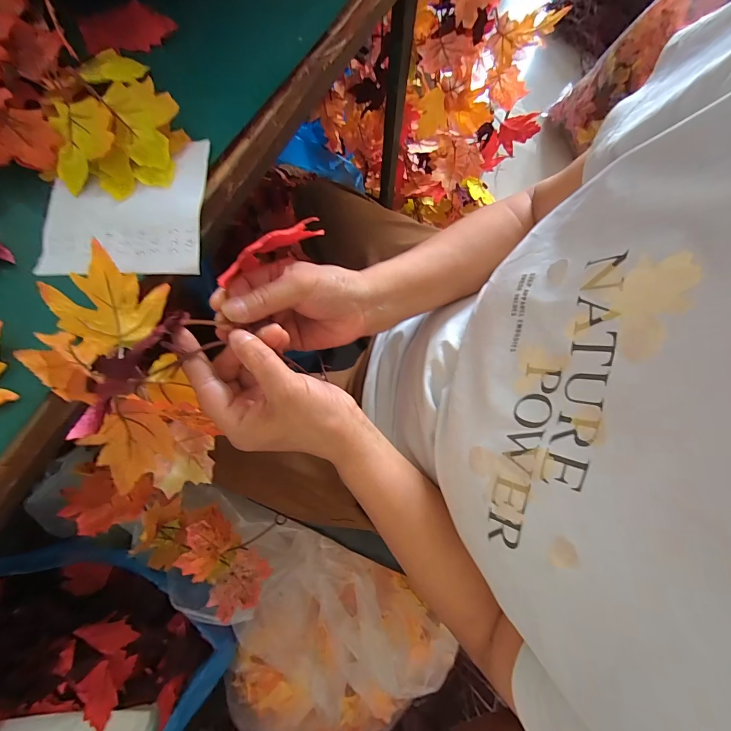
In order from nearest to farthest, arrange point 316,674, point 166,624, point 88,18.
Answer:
point 88,18 → point 316,674 → point 166,624

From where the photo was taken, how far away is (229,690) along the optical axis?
66.2cm

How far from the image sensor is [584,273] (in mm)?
206

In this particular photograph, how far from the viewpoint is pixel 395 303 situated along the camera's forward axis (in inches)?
11.99

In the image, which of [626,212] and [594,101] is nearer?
[626,212]

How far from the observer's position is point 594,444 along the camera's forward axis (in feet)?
0.60

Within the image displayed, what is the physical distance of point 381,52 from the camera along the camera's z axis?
673 millimetres

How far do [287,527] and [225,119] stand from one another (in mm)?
617

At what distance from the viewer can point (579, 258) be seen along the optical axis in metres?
0.21

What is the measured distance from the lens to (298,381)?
0.24m

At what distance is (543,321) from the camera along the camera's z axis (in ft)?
0.73

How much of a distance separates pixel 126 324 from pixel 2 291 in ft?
0.40

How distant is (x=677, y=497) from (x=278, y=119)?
44.8 centimetres

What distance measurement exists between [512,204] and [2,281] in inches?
18.60

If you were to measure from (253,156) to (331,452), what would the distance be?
1.040 ft

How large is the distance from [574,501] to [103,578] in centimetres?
94.0

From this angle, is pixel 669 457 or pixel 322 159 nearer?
pixel 669 457

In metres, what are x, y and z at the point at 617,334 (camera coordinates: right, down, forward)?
(0.134, -0.016, 0.189)

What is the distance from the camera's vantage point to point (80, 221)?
0.33 m

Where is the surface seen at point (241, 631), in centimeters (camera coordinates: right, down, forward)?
(-19.3, 41.6, 55.7)

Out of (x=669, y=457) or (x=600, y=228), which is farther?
(x=600, y=228)

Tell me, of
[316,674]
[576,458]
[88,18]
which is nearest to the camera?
[576,458]

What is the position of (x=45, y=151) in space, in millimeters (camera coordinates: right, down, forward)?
(-299, -200, 334)
